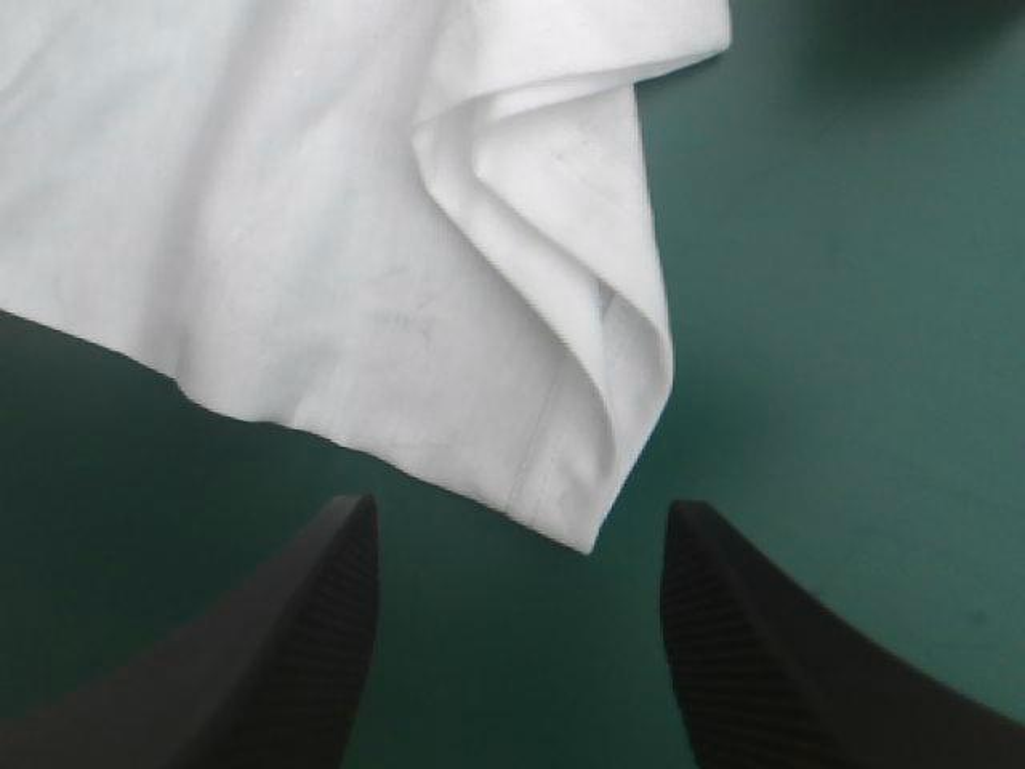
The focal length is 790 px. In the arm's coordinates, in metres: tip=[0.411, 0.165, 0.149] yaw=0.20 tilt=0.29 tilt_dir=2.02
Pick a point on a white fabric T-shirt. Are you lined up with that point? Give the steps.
White fabric T-shirt: at (361, 217)
Where the gripper would land: (535, 473)
Error right in the image ~ -0.040 m
Error up in the image ~ 0.055 m
Image right, in the arm's axes = (cos(yaw), sin(yaw)) = (cos(0.20), sin(0.20)) = (0.980, 0.199)
Image up, in the arm's axes = (-sin(yaw), cos(yaw)) = (-0.199, 0.980)
Move = error right * image right + error up * image up = -0.040 * (0.980, 0.199) + 0.055 * (-0.199, 0.980) = (-0.050, 0.046) m
New position = tip + move = (0.411, 0.165) + (-0.050, 0.046) = (0.361, 0.211) m
Length of the move = sqrt((-0.050)**2 + 0.046**2) = 0.068 m
Lined up (within 0.02 m)? 0.068 >= 0.02, so no
